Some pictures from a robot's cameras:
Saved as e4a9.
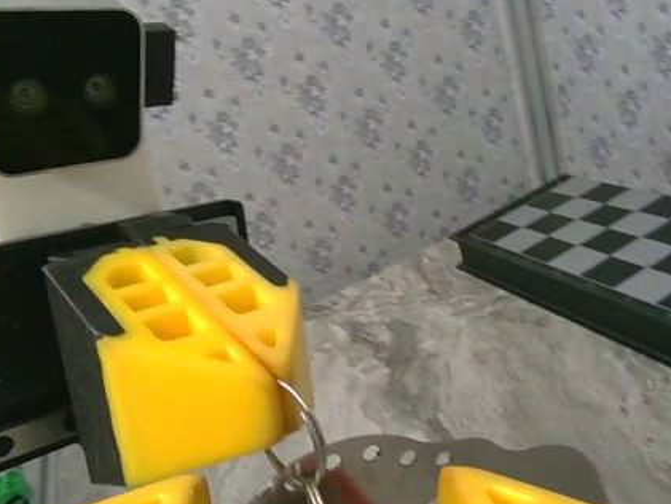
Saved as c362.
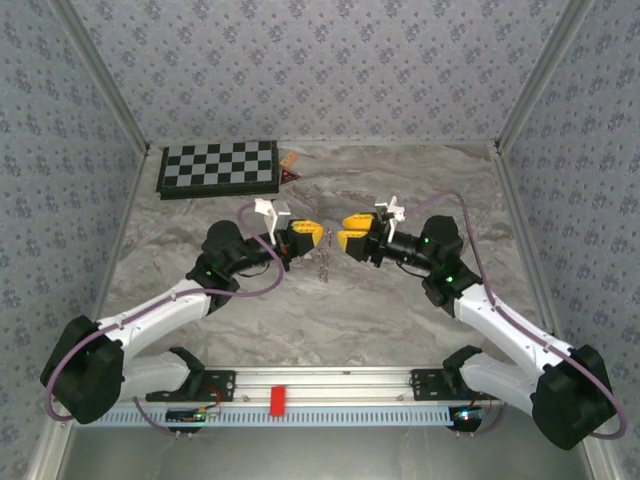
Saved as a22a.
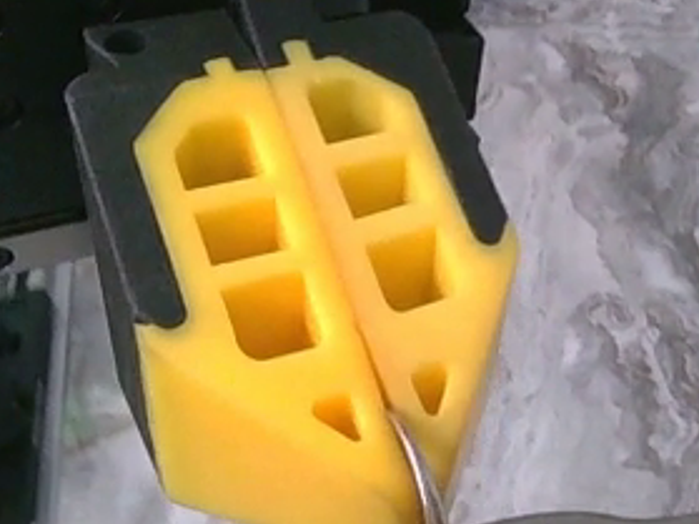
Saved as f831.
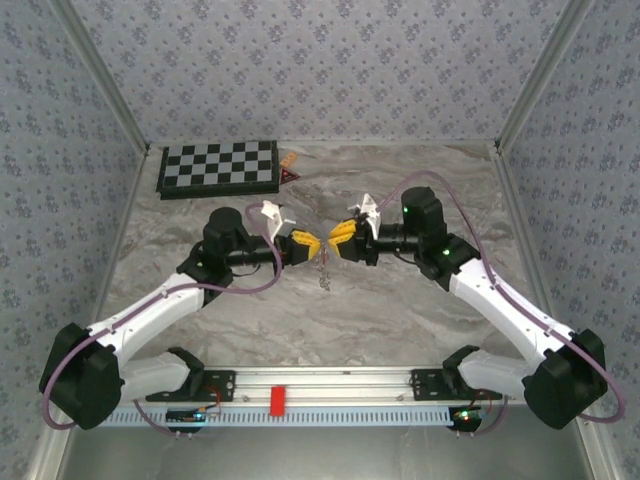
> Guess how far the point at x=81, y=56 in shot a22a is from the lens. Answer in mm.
The camera is 147 millimeters from the point at x=81, y=56 in shot a22a.
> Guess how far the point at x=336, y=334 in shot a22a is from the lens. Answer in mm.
Approximately 119 millimeters.
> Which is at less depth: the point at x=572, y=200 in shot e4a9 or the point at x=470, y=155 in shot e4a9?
It looks like the point at x=572, y=200 in shot e4a9 is nearer.
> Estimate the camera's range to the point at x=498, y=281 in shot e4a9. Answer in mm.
The point at x=498, y=281 in shot e4a9 sits about 672 millimeters away.
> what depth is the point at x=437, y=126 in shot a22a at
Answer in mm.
Around 135 millimeters.
